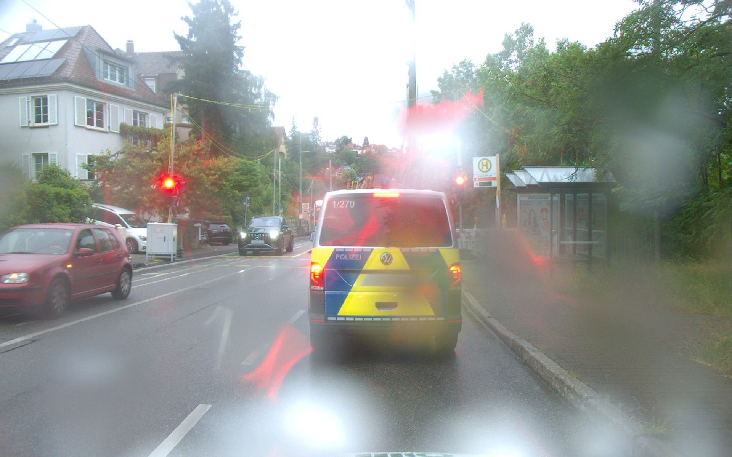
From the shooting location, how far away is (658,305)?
10.6 meters

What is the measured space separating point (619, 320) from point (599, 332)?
1.29 meters

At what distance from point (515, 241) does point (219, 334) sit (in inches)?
653

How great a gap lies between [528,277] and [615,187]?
439 cm

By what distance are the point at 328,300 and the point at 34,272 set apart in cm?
531

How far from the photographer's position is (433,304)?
23.0 ft

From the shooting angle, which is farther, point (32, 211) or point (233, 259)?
point (233, 259)

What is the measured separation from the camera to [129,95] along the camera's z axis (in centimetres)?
3812

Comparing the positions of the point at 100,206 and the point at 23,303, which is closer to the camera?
the point at 23,303

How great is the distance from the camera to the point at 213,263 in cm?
2226

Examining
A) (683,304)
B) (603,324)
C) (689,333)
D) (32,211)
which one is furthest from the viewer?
(32,211)

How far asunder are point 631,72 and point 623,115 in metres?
1.21

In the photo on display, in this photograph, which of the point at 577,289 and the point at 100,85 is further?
the point at 100,85

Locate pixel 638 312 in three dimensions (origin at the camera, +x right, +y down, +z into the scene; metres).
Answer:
(4.33, 1.37, 10.01)

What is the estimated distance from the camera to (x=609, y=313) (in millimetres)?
10104

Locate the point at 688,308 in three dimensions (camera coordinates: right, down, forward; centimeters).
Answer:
(527, 134, 1026)

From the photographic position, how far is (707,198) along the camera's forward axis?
19.0 metres

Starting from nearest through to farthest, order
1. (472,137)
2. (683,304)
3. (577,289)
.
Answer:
(683,304) < (577,289) < (472,137)

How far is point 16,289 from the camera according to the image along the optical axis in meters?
9.28

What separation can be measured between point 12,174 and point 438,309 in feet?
103

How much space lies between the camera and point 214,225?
36.0m

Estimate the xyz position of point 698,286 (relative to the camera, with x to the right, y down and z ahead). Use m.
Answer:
(5.92, 1.07, 11.17)

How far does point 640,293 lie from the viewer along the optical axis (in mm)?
11268
